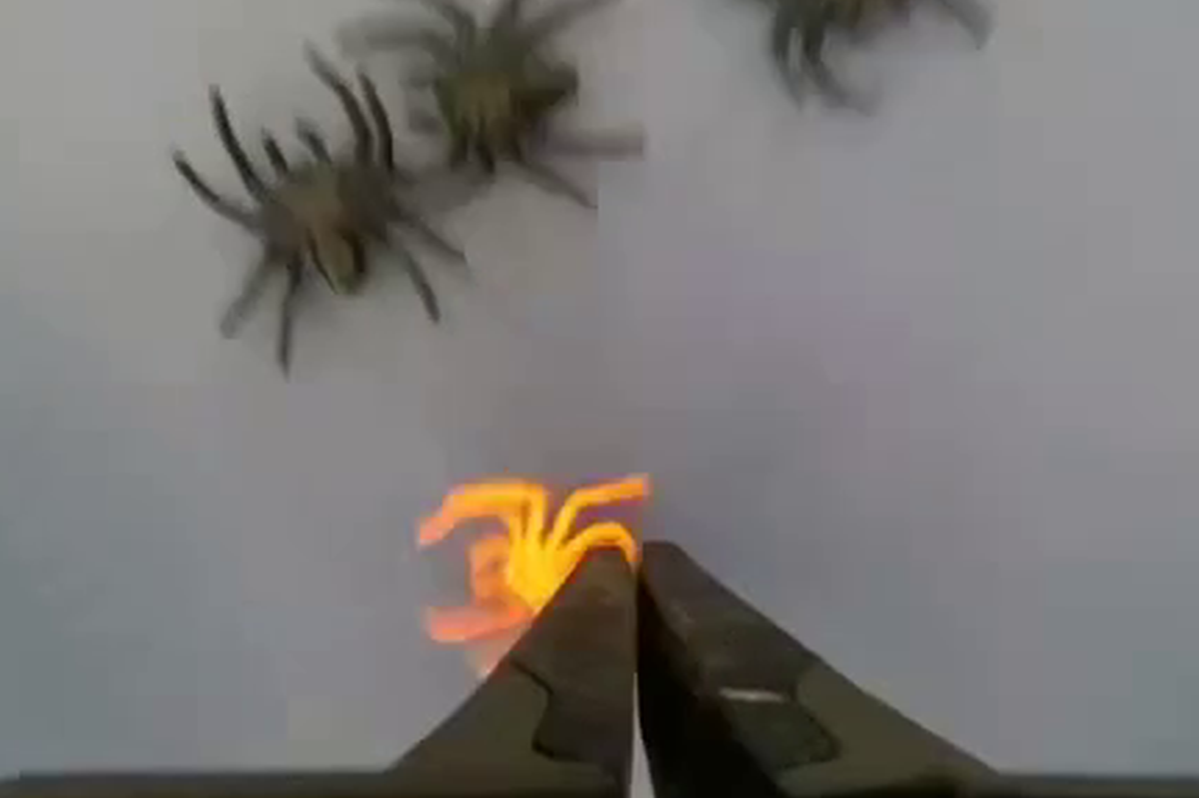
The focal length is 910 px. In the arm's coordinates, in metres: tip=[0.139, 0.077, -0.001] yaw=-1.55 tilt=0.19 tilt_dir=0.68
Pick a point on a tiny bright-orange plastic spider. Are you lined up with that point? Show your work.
Tiny bright-orange plastic spider: at (521, 557)
Spot straight below the gripper: (639, 580)
Offset right in the picture ≈ -0.015 m
Offset up in the picture ≈ 0.002 m
Picture right, in the arm's axes = (cos(yaw), sin(yaw)) = (cos(-1.55), sin(-1.55)) = (0.021, -1.000)
Picture up, in the arm's axes = (-sin(yaw), cos(yaw)) = (1.000, 0.021)
Move = offset right * picture right + offset up * picture up = -0.015 * (0.021, -1.000) + 0.002 * (1.000, 0.021) = (0.002, 0.015) m
New position = tip + move = (0.139, 0.077) + (0.002, 0.015) = (0.141, 0.092) m
Distance to move = sqrt(0.002^2 + 0.015^2) = 0.015 m
Lined up (within 0.02 m)? 0.015 < 0.02, so yes
